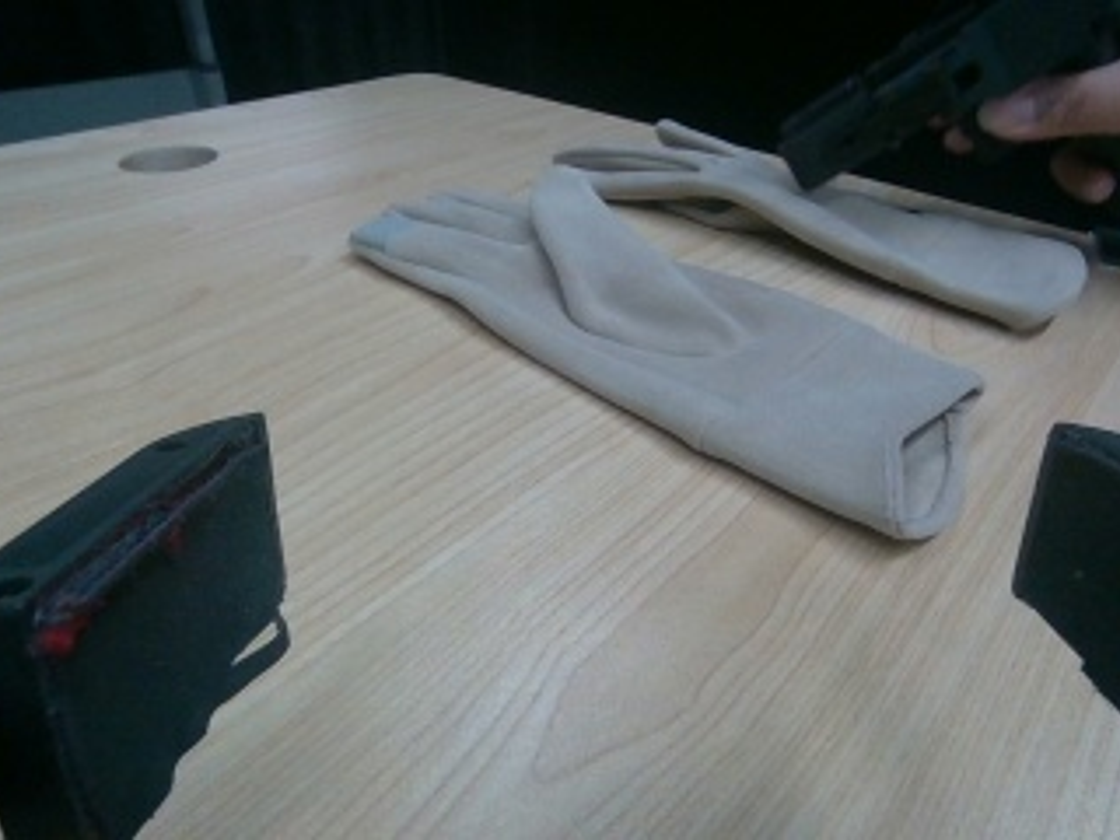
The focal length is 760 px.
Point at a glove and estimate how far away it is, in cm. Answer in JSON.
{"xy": [1006, 274], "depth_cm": 30.4}
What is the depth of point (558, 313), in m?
0.28
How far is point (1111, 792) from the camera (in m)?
0.14
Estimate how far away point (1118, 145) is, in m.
0.29
